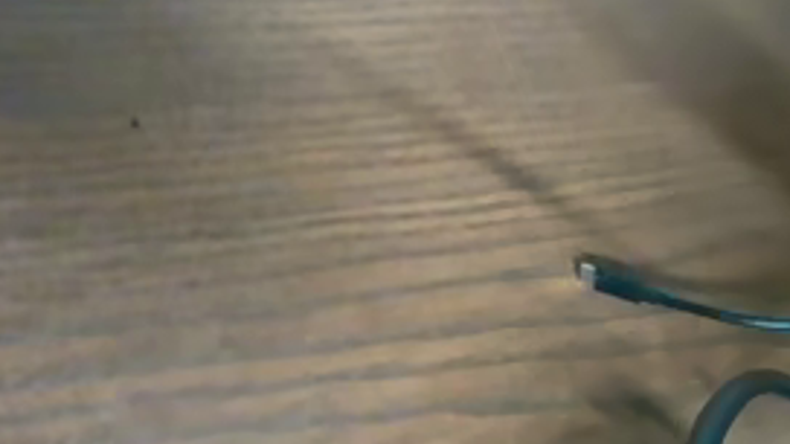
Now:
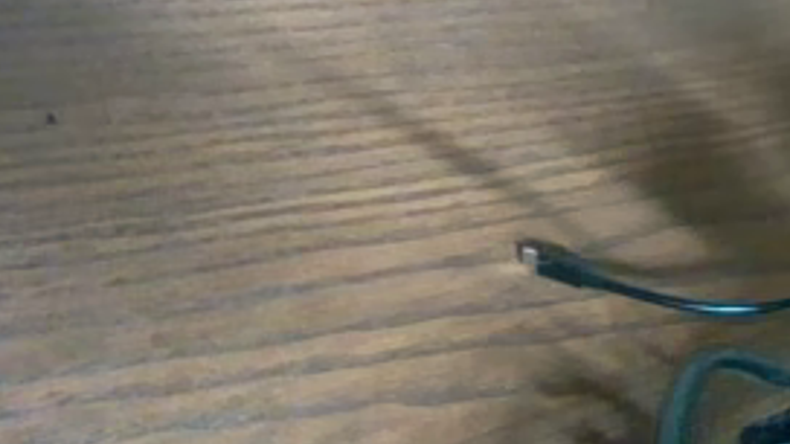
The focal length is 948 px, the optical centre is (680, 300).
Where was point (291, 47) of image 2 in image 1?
[363, 61]
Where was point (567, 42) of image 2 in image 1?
[629, 62]
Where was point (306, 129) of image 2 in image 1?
[375, 141]
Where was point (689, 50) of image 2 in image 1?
[748, 73]
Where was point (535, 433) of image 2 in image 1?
out of view
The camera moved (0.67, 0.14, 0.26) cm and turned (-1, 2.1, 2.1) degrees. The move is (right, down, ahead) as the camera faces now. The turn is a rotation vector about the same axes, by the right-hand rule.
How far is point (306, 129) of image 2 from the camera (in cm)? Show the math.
In image 1: (375, 141)
Lens distortion: small
With the camera's turn undone = (375, 141) rotated by (1, -2.1, -2.1) degrees = (329, 134)
Shift in x = 329 - 306 = 23 px
Pixels from centre = 329 - 680 = -351 px
Depth = (focal length * move right - pixels from centre * move ahead) / shift = (948 * 0.67 - (-351) * 0.26) / 23 = (635.16 - (-91.26)) / 23 = 726.42 / 23 = 31.6 cm
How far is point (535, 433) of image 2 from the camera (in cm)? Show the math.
In image 1: out of view, so can't triangulate
Depth by eye ≈ 33.6 cm
